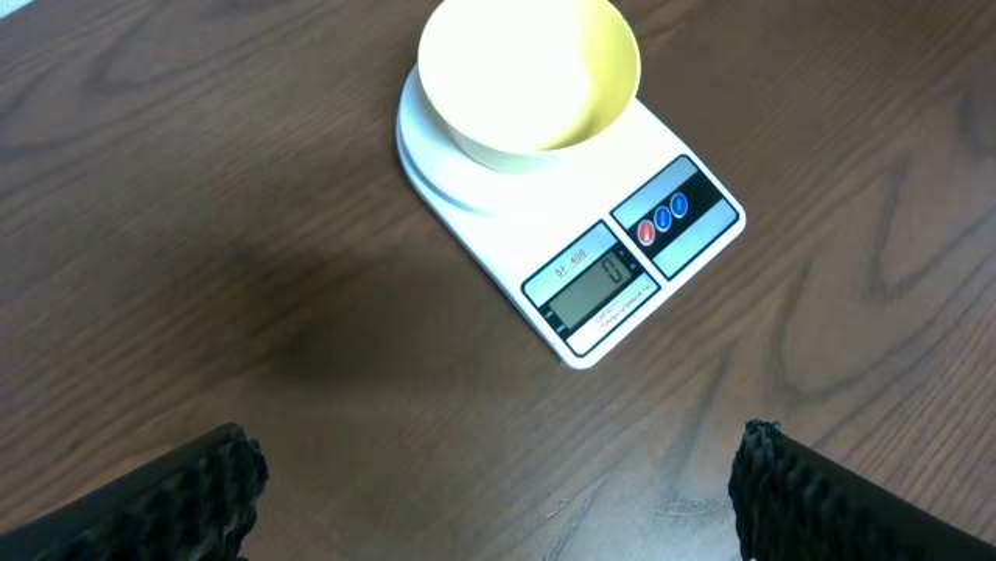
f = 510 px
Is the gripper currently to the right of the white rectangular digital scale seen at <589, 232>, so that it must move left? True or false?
false
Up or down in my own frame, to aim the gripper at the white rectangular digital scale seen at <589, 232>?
down
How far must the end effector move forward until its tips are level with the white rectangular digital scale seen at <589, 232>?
21.7 cm
